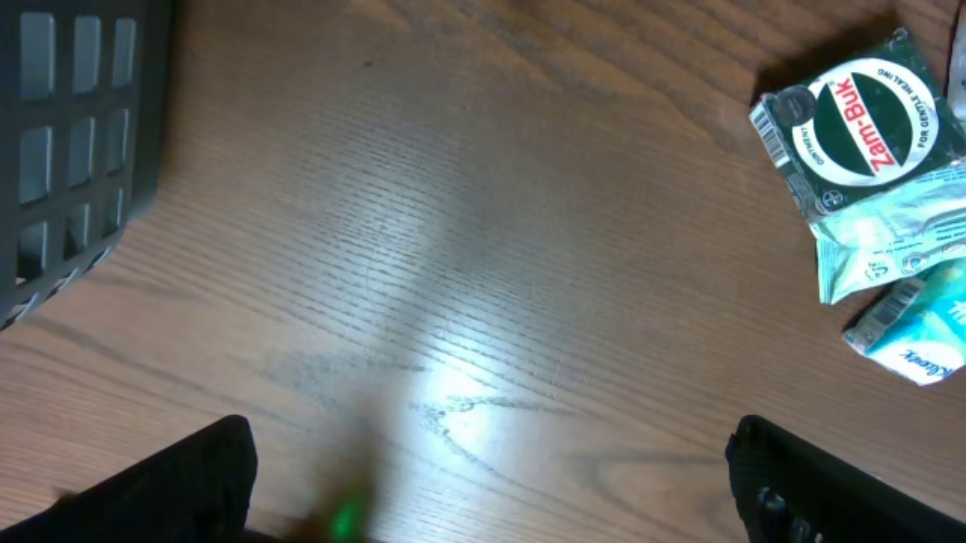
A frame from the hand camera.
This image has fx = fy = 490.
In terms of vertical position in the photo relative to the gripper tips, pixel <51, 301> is further up.
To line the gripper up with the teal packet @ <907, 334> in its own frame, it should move 8.9 in to the right and 2.8 in down.
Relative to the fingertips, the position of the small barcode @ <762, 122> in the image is higher.
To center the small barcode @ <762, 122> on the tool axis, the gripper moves 5.2 in to the right and 1.4 in up.
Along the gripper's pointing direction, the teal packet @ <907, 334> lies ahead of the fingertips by 5.8 in.
